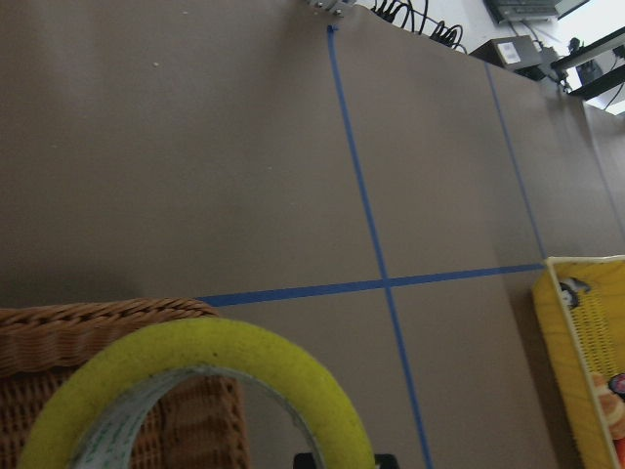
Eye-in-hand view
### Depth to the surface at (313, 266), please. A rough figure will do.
Roughly 17 in from the viewpoint.

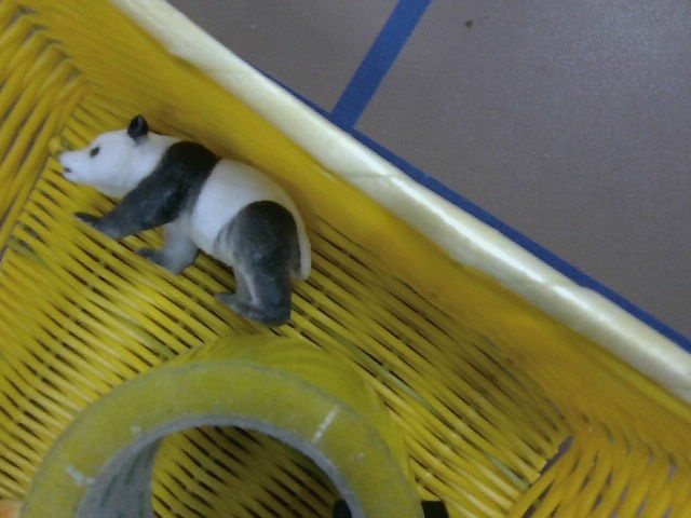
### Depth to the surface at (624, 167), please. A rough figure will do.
Roughly 7 in from the viewpoint.

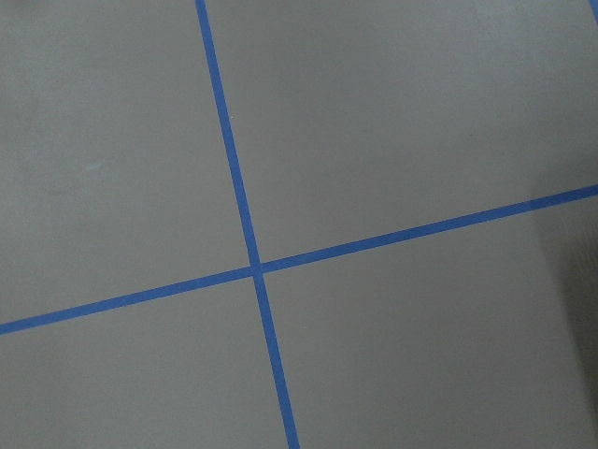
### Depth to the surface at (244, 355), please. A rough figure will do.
Roughly 16 in from the viewpoint.

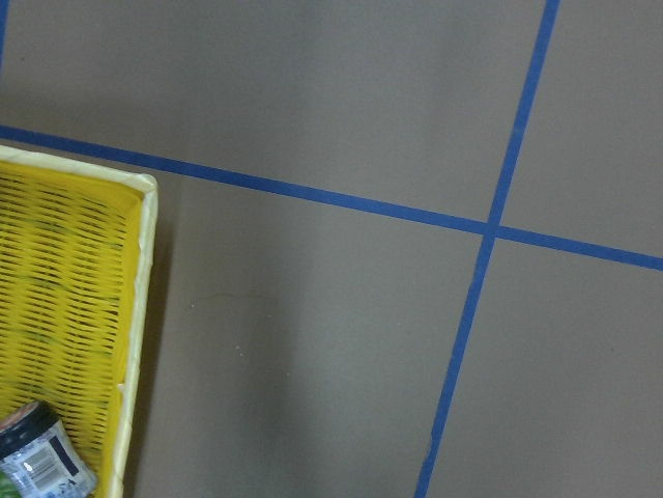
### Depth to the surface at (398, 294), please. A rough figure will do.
Roughly 16 in from the viewpoint.

